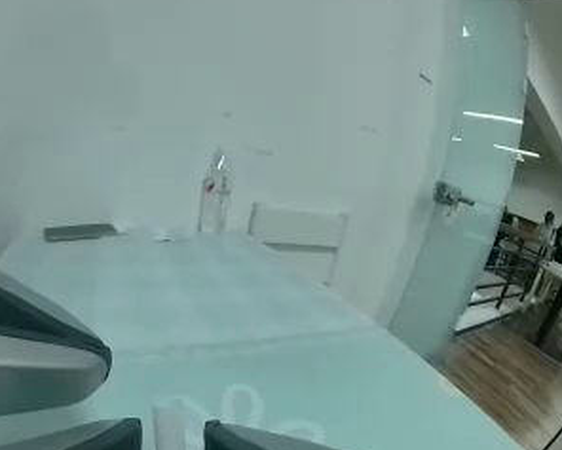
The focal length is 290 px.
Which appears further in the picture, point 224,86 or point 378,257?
point 378,257

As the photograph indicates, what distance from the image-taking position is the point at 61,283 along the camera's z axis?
1.058ft

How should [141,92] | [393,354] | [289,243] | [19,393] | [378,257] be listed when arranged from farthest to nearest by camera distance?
[378,257]
[289,243]
[141,92]
[393,354]
[19,393]

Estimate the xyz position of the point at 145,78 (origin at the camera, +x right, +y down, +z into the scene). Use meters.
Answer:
(-0.276, -0.340, 0.571)

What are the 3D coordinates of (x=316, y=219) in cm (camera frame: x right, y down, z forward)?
(10.6, -1.8, 91.2)

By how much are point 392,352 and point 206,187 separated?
53.6cm

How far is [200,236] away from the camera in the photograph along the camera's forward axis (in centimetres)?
68.0

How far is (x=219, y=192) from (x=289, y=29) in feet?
1.561

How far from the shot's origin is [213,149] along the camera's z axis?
0.700 m

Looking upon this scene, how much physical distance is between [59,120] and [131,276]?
40.1cm

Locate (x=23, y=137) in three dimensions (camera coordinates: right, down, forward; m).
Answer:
(-0.521, -0.219, 0.447)

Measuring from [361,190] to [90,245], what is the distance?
84.1cm

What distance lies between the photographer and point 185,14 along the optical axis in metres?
0.583

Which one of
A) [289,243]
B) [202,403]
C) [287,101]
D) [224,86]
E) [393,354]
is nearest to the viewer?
[202,403]

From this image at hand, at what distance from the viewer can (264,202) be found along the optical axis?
0.817 m

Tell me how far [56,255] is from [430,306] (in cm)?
148.5

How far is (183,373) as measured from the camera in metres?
0.240

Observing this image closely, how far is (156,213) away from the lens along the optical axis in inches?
25.86

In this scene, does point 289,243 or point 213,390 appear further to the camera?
point 289,243

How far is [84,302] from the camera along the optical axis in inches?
11.70

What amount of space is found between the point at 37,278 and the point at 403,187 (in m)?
1.165

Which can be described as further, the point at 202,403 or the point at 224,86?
the point at 224,86

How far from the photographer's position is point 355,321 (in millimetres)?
440
